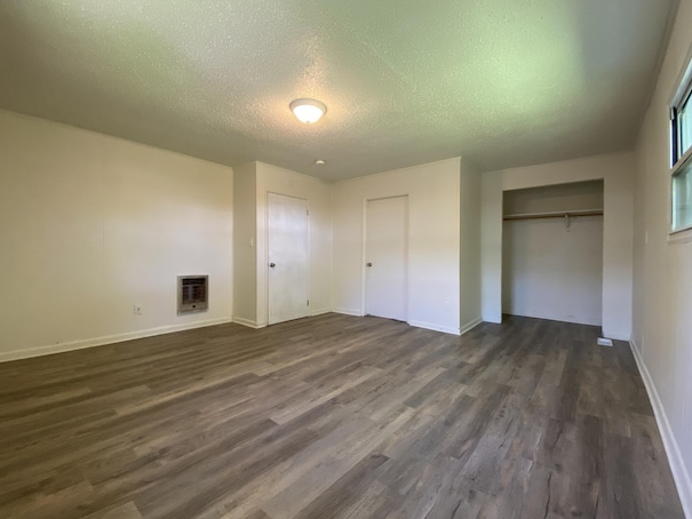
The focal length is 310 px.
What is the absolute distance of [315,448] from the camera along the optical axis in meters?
1.84

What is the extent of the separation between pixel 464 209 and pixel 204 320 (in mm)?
4286

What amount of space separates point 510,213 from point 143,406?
6022 millimetres

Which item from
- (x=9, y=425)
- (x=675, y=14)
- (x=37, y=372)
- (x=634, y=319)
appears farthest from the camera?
(x=634, y=319)

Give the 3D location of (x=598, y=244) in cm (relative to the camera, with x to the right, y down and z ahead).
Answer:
(408, -25, 489)

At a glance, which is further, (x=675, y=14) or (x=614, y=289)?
(x=614, y=289)

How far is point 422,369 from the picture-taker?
3060mm

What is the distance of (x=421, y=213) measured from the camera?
15.6 ft

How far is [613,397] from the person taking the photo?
2.46m

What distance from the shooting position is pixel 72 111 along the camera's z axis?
3.13m

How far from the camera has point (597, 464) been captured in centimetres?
167

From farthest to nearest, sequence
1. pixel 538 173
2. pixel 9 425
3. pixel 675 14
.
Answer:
1. pixel 538 173
2. pixel 9 425
3. pixel 675 14

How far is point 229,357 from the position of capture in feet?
11.3

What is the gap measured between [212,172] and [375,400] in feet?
13.6

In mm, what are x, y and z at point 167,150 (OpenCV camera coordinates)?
(-2452, -1509, 4284)

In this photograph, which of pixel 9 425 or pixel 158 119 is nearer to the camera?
pixel 9 425

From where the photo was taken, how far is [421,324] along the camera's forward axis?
478 centimetres

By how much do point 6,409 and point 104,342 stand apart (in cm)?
163

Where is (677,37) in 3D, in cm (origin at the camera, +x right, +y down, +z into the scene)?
(191, -128, 172)

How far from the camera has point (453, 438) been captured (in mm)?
1944

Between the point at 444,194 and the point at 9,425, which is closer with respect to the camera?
the point at 9,425

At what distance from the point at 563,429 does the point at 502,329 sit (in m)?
2.78

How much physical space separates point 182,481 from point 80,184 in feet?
12.0
